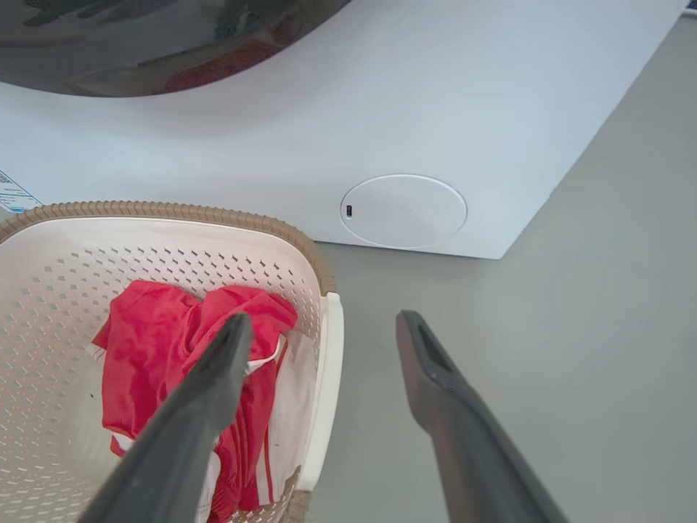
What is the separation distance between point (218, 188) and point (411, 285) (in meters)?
0.258

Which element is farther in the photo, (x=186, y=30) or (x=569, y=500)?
(x=569, y=500)

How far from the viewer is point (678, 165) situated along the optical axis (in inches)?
21.56

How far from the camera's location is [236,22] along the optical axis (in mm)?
205

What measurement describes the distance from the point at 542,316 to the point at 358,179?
0.269 metres

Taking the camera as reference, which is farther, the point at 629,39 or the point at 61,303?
the point at 61,303

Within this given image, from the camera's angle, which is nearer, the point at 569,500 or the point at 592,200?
the point at 569,500

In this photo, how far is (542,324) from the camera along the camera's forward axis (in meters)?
0.426

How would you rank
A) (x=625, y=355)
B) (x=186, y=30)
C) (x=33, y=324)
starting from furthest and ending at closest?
(x=625, y=355) → (x=33, y=324) → (x=186, y=30)

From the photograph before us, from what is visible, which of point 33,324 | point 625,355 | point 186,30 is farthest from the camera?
point 625,355

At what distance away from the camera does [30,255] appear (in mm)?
289

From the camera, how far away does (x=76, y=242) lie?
0.308 metres

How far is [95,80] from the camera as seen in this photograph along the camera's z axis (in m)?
0.240

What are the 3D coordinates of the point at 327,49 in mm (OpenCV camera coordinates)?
(-15, -144, 252)

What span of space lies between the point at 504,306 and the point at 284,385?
0.286 metres

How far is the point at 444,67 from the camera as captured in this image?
25.8 cm

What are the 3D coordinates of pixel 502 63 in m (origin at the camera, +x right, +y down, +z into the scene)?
(0.100, -0.129, 0.250)

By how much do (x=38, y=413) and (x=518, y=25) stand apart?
46.9cm

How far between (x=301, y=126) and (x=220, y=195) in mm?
156

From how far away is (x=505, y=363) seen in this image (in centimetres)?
40.2

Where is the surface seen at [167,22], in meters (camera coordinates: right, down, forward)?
(-0.107, -0.141, 0.209)

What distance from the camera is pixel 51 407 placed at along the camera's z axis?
29.1 cm

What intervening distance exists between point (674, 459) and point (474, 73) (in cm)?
40.9
